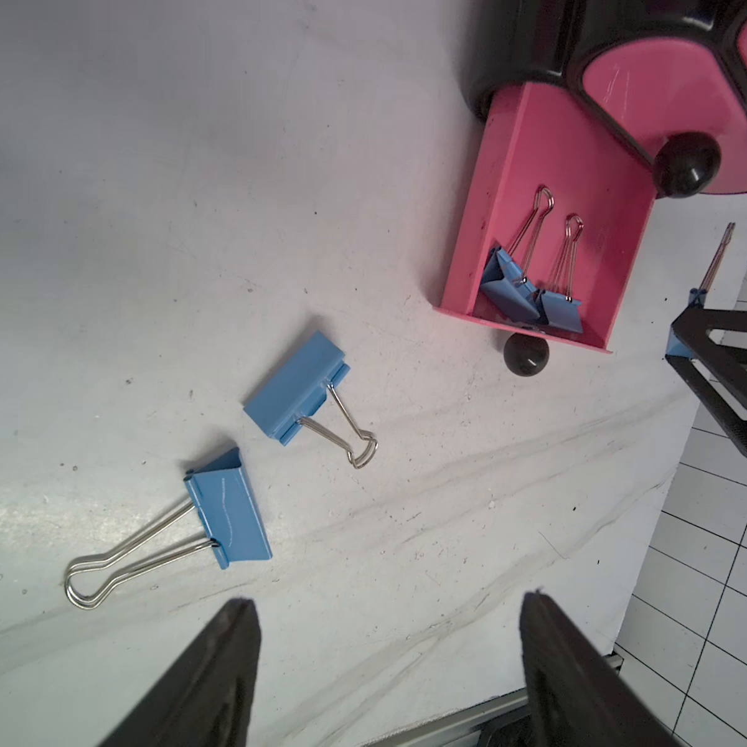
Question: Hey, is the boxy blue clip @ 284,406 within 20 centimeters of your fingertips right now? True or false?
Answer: true

